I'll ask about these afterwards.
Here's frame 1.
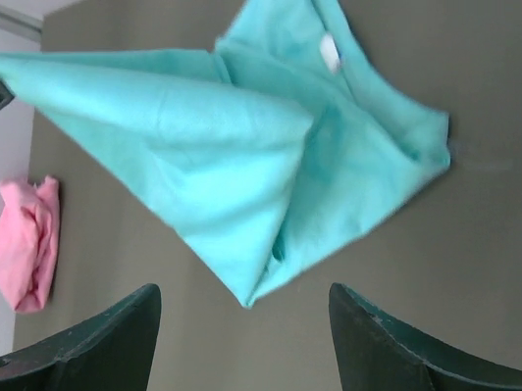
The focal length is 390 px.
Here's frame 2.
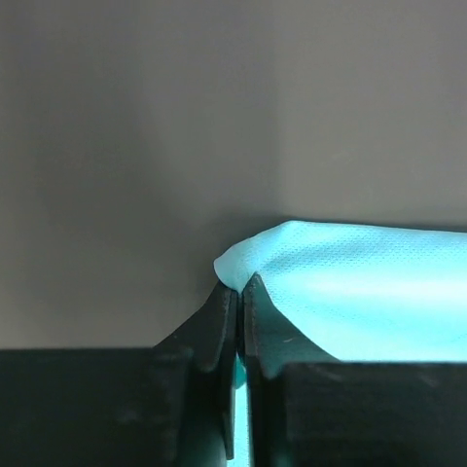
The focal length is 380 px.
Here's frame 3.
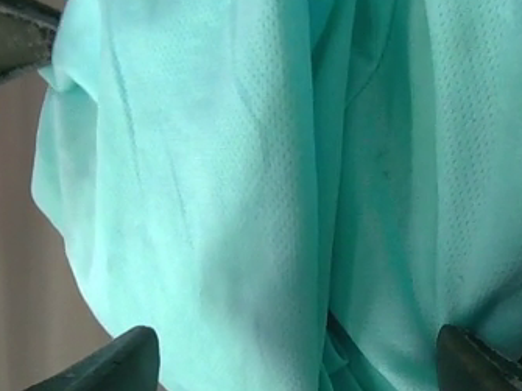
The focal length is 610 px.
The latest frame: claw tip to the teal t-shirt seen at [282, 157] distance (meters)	0.04
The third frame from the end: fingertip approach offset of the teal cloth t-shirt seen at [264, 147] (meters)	0.11
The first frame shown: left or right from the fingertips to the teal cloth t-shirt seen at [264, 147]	right
